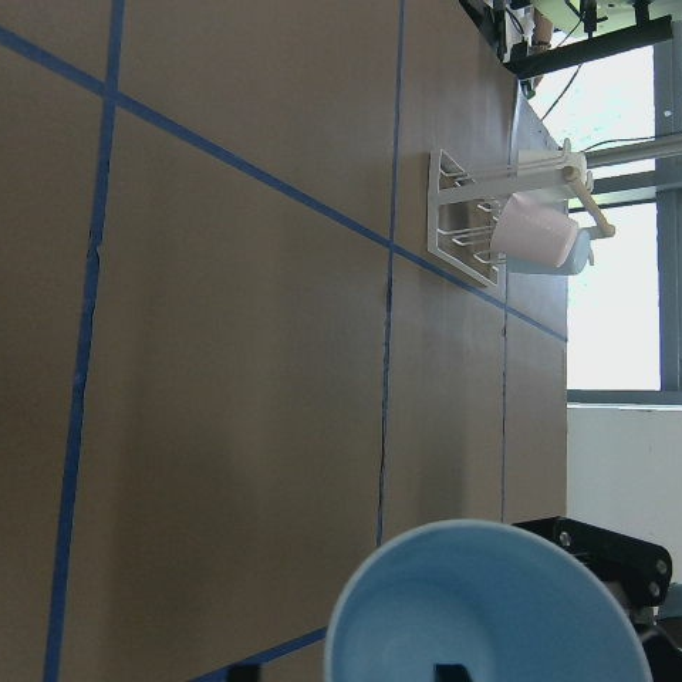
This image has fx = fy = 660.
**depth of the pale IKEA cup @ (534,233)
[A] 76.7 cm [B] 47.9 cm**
[A]

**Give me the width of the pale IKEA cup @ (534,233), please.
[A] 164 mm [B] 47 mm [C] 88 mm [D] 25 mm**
[C]

